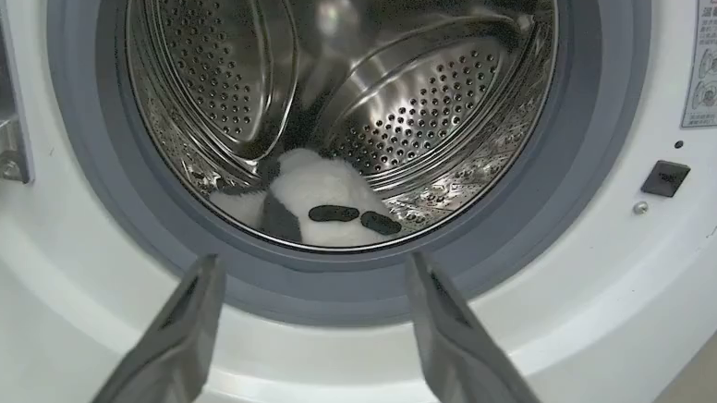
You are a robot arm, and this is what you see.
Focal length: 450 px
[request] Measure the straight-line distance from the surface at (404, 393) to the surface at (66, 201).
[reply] 295 millimeters
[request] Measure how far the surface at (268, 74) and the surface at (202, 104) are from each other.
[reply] 102 millimeters
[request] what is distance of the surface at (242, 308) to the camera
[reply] 332 millimeters
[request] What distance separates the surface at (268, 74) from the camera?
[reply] 645 millimeters
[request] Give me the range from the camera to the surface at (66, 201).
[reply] 285 millimeters
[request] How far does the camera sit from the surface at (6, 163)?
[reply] 263 millimeters
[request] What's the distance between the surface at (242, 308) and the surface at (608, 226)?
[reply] 264 millimeters
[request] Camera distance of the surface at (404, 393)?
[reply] 368 millimeters
